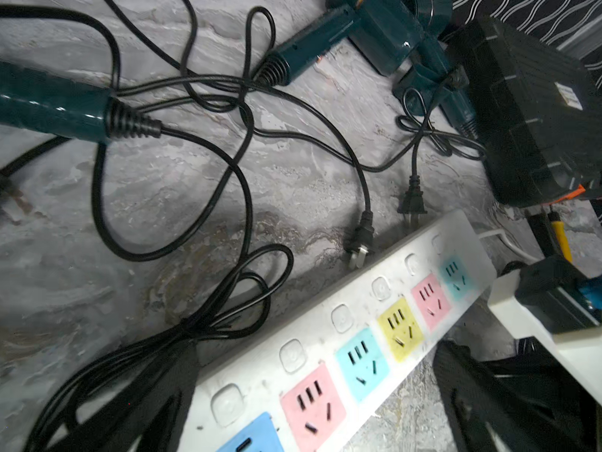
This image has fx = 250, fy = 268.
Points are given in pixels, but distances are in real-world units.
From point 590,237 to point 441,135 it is 384 millimeters.
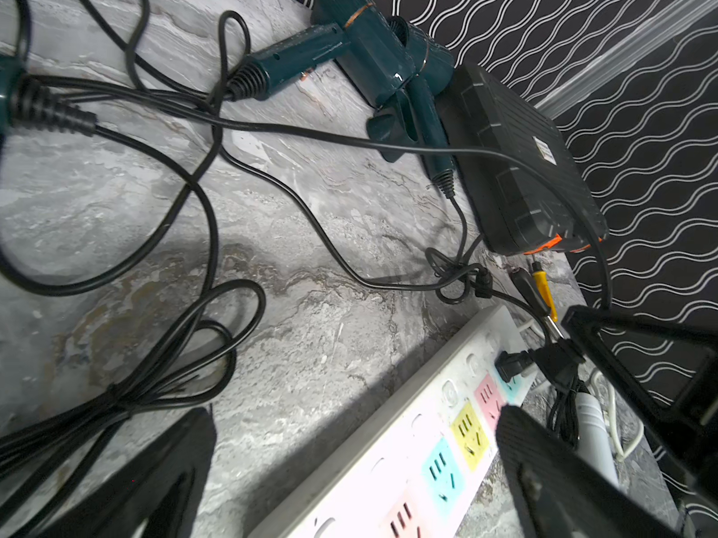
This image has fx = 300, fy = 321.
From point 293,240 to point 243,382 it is 99 millimeters.
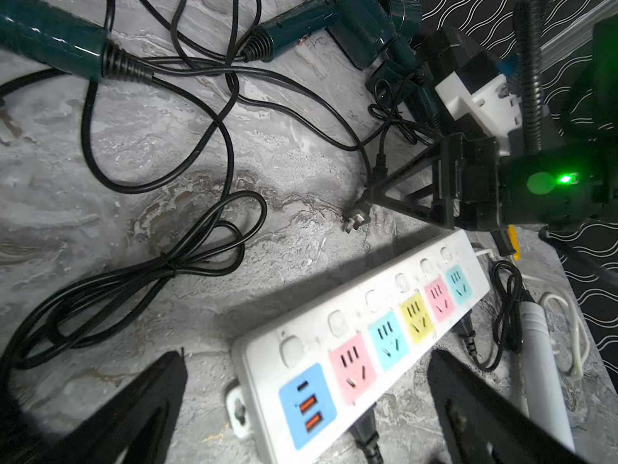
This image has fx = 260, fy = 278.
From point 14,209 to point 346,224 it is 240 millimeters.
